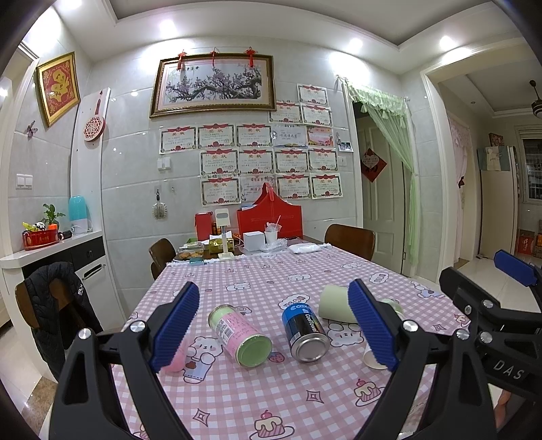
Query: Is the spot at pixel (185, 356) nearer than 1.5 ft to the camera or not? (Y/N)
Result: Y
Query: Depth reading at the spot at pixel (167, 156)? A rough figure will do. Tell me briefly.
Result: Its depth is about 4 ft.
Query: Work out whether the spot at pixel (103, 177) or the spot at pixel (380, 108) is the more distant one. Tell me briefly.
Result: The spot at pixel (380, 108) is farther.
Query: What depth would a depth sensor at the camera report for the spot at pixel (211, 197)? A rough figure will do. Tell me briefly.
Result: Depth: 5 ft.
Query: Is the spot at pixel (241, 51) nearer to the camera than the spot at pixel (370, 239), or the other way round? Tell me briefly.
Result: Should be the spot at pixel (370, 239).
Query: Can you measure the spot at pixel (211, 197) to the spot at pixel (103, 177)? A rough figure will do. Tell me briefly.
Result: Just about 3 ft.
